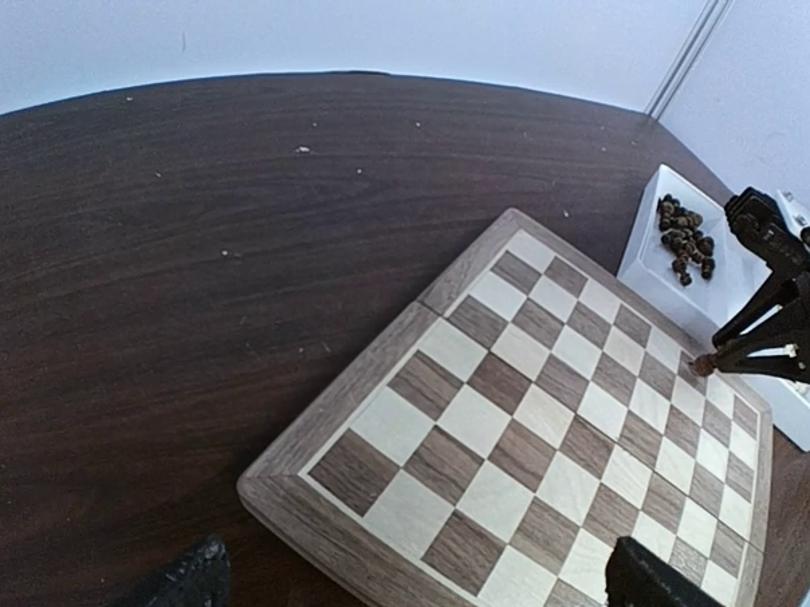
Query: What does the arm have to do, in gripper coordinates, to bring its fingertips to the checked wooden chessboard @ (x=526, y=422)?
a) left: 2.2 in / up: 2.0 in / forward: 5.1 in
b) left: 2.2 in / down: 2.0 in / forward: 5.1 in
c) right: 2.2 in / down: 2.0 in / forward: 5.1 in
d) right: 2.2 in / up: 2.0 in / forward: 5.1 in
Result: c) right: 2.2 in / down: 2.0 in / forward: 5.1 in
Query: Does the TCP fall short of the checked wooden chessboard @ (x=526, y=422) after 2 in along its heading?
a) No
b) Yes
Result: b) Yes
